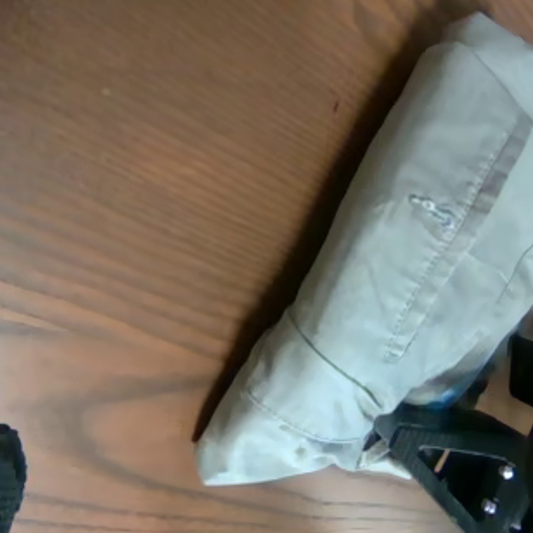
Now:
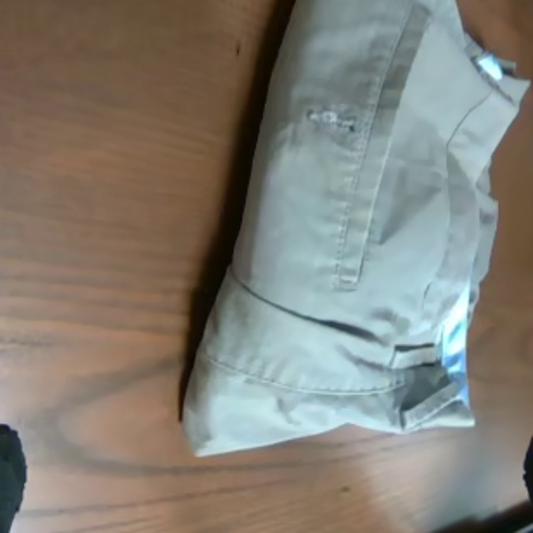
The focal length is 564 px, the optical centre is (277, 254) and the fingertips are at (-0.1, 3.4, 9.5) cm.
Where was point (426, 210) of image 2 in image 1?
[472, 306]
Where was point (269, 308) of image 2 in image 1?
[326, 367]
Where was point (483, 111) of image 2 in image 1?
out of view
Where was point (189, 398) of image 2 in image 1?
[214, 428]
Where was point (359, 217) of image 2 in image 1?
[422, 300]
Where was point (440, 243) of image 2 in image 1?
[470, 337]
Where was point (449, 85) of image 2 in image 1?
out of view
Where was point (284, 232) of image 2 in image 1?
[358, 298]
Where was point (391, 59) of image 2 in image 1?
[493, 163]
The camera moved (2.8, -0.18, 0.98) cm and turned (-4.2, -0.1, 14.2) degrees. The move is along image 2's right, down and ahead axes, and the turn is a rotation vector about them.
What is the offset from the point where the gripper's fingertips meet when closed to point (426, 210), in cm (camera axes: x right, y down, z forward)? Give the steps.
Match in image 1: (472, 306)
Lens distortion: small
With the camera's turn undone = (472, 306) rotated by (4.2, 0.1, -14.2) degrees = (475, 215)
Disparity in x = 475 - 426 = 49 px
Pixels from centre = 475 - 277 = 198 px
Depth = (focal length * move right - pixels from centre * move ahead) / disparity = (564 * 2.8 - 198 * 0.98) / 49 = (1579.2 - 194.04) / 49 = 1385.16 / 49 = 28.3 cm
Right of the camera = (x - centre x) * depth / focal length = (426 - 277) * 28.3 / 564 = 7.5 cm
Down from the camera = (y - centre y) * depth / focal length = (210 - 254) * 28.3 / 564 = -2.2 cm
Offset = (right, down, depth) - fingertips = (7.5, -2.2, 28.3) - (-0.1, 3.4, 9.5) = (7.6, -5.6, 18.8) cm
Would the fingertips close on that exact spot? no
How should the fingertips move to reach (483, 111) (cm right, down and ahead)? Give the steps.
Match in image 1: out of view, so can't triangulate
Depth by eye: about 28.9 cm
Right of the camera = (x - centre x) * depth / focal length = (483 - 277) * 28.9 / 564 = 10.6 cm
Down from the camera = (y - centre y) * depth / focal length = (111 - 254) * 28.9 / 564 = -7.3 cm
Offset = (right, down, depth) - fingertips = (10.6, -7.3, 28.9) - (-0.1, 3.4, 9.5) = (10.7, -10.7, 19.4) cm
Would the fingertips close on that exact spot? no
